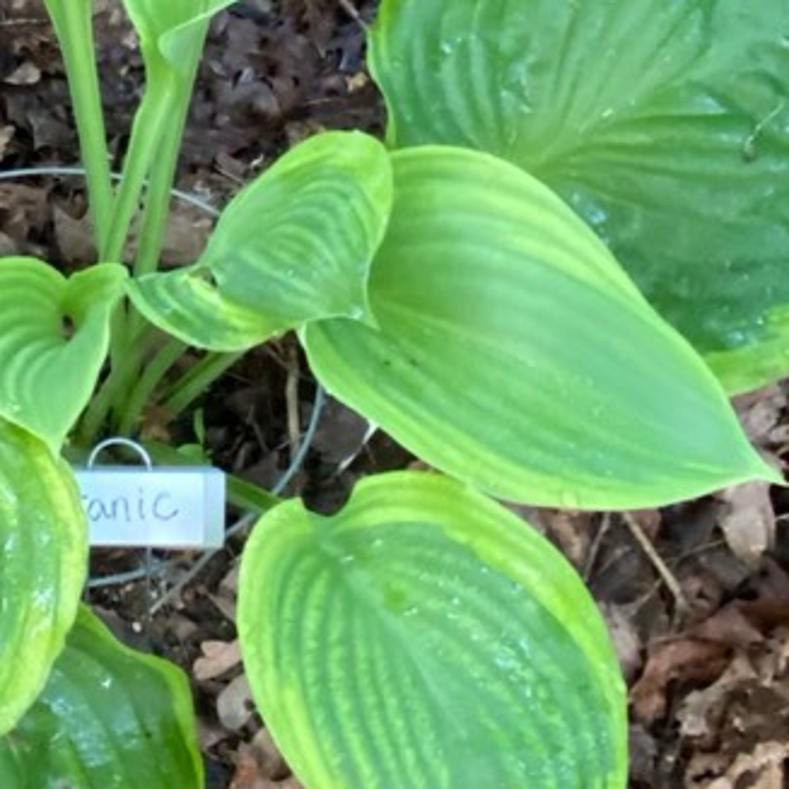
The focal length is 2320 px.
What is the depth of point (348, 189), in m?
0.90
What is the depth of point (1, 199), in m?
1.18
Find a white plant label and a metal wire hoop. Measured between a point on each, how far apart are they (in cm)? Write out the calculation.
White plant label: at (153, 505), depth ≈ 102.3 cm
Metal wire hoop: at (78, 174), depth ≈ 118.7 cm
Offset in the image plane ≈ 16.6 cm
Depth offset = 118.7 - 102.3 = 16.4 cm
Straight-line distance = √(offset in the image plane² + depth offset²) = √(16.6² + 16.4²) = 23.3 cm
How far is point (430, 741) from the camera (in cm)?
90.2
